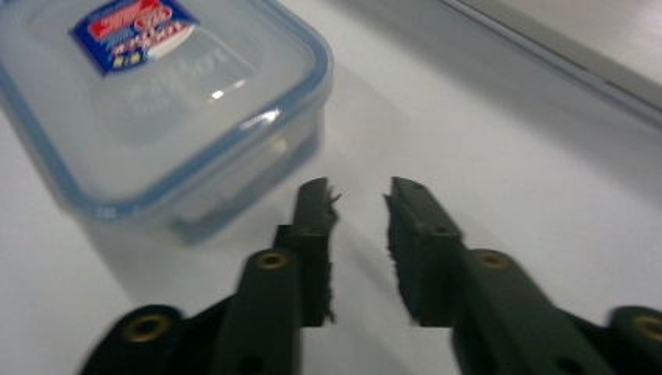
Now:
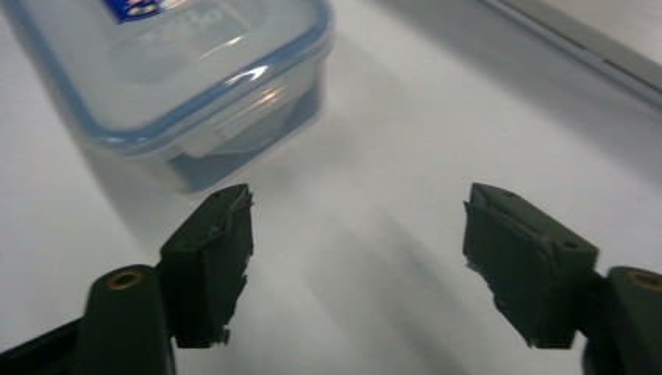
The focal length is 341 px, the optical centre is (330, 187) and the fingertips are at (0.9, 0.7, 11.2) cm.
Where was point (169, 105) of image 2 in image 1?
[162, 170]
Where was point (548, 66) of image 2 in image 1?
[550, 88]
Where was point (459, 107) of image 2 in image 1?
[460, 135]
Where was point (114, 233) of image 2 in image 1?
[110, 292]
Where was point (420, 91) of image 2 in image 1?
[419, 119]
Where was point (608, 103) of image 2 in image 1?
[612, 126]
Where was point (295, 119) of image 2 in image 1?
[295, 161]
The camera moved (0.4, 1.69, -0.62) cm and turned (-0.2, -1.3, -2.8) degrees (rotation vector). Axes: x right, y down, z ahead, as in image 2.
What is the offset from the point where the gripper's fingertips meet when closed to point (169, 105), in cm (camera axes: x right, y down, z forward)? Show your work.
Match in image 1: (162, 170)
Lens distortion: small
With the camera's turn undone = (162, 170) rotated by (0.2, 1.3, 2.8) degrees = (173, 161)
Shift in y = 161 - 105 = 56 px
Pixels from centre = 161 - 187 = -26 px
Depth = (focal length · move down - pixels from centre · move ahead) / shift = (341 · 1.69 - (-26) · (-0.62)) / 56 = (576.29 - 16.12) / 56 = 560.17 / 56 = 10.0 cm
Right of the camera = (x - centre x) · depth / focal length = (169 - 330) · 10.0 / 341 = -4.7 cm
Down from the camera = (y - centre y) · depth / focal length = (105 - 187) · 10.0 / 341 = -2.4 cm
Offset = (right, down, depth) - fingertips = (-4.7, -2.4, 10.0) - (0.9, 0.7, 11.2) = (-5.6, -3.1, -1.2) cm
Is that point where the fingertips would close? no
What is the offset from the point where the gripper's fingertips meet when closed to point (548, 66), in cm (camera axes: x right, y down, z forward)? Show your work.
Match in image 1: (550, 88)
Lens distortion: small
With the camera's turn undone = (550, 88) rotated by (0.2, 1.3, 2.8) degrees = (566, 96)
Shift in y = 96 - 66 = 30 px
Pixels from centre = 96 - 187 = -91 px
Depth = (focal length · move down - pixels from centre · move ahead) / shift = (341 · 1.69 - (-91) · (-0.62)) / 30 = (576.29 - 56.42) / 30 = 519.87 / 30 = 17.3 cm
Right of the camera ≈ 11.2 cm
Down from the camera ≈ -6.2 cm
Offset = (right, down, depth) - fingertips = (11.2, -6.2, 17.3) - (0.9, 0.7, 11.2) = (10.3, -6.9, 6.1) cm
Is that point where the fingertips would close? no
